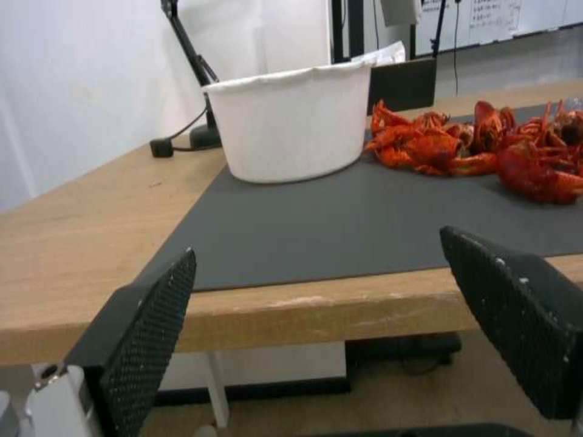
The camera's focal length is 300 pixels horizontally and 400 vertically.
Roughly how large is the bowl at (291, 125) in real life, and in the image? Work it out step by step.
True span ≈ 17.8 cm
Edges: (220, 136), (365, 115)
Span in pixels = √((365 - 220)² + (136 - 115)²) = 147 px
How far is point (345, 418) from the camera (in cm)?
98.8
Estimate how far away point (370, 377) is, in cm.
110.3
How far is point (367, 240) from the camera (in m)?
0.223
